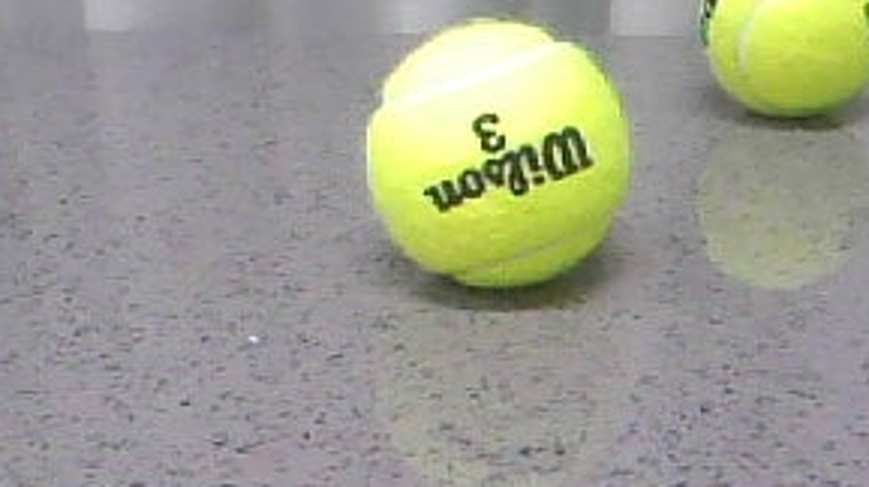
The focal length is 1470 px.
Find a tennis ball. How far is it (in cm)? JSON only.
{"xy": [500, 133], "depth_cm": 35.8}
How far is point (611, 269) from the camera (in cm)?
40.2
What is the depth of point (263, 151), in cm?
49.9
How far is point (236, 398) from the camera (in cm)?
33.6
